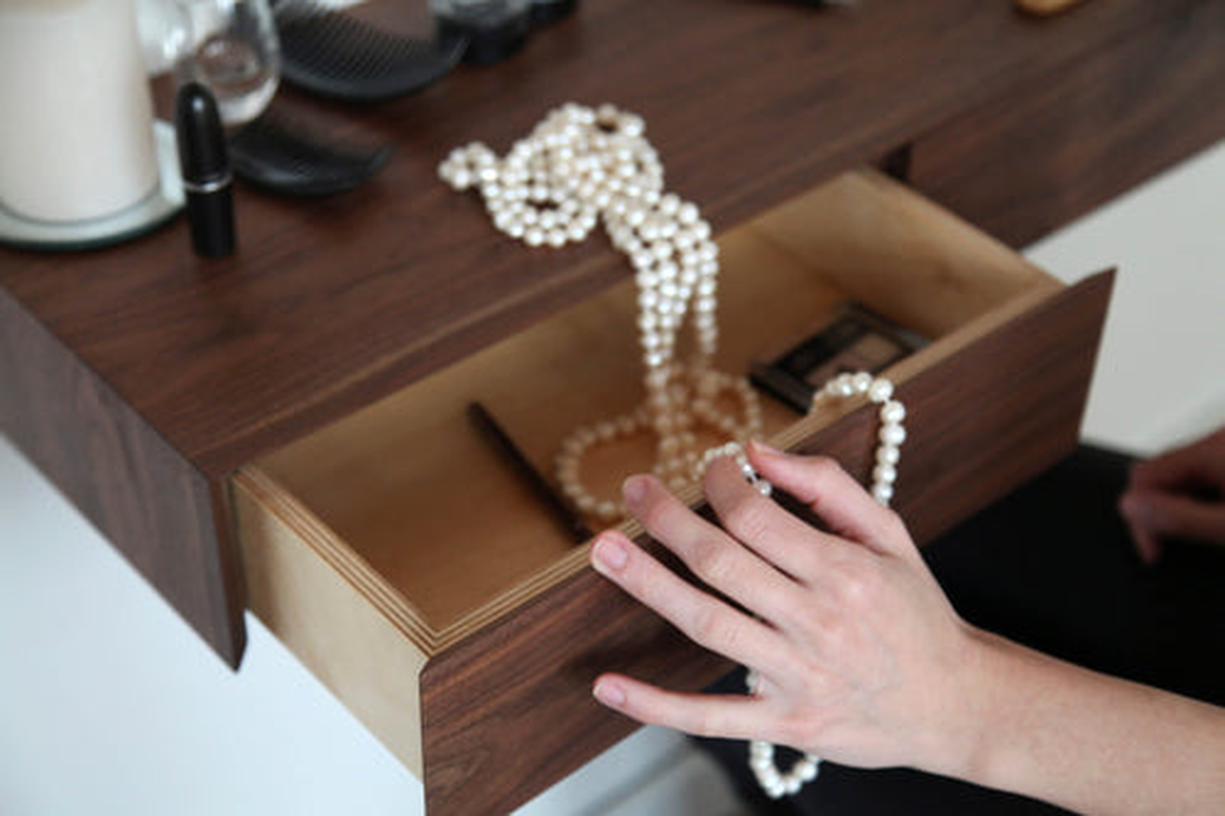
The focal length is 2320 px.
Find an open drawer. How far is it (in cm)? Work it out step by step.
Position in the image: (498, 562)
Edge pixels: (300, 650), (1108, 275)
Span in the image = √((1108 − 300)² + (650 − 275)²) = 891 px
True span ≈ 41.3 cm
Distance from the camera = focal length × true span / span in the image = 2320 × 41.3 / 891 = 107.5 cm
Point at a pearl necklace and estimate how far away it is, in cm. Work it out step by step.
Position in the image: (670, 285)
Edge pixels: (547, 118), (817, 770)
Span in the image = √((817 − 547)² + (770 − 118)²) = 706 px
True span ≈ 32.9 cm
Distance from the camera = focal length × true span / span in the image = 2320 × 32.9 / 706 = 108.1 cm
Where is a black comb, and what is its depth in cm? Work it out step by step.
Position in the image: (300, 158)
Edge pixels: (231, 148), (378, 170)
Span in the image = √((378 − 231)² + (170 − 148)²) = 149 px
True span ≈ 7.0 cm
Distance from the camera = focal length × true span / span in the image = 2320 × 7.0 / 149 = 109.0 cm
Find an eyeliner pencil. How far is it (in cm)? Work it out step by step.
Position in the image: (530, 474)
Edge pixels: (469, 403), (586, 537)
Span in the image = √((586 − 469)² + (537 − 403)²) = 178 px
True span ≈ 8.4 cm
Distance from the camera = focal length × true span / span in the image = 2320 × 8.4 / 178 = 109.5 cm
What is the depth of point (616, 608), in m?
0.939
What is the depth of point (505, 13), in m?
1.161
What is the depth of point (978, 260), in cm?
113.7
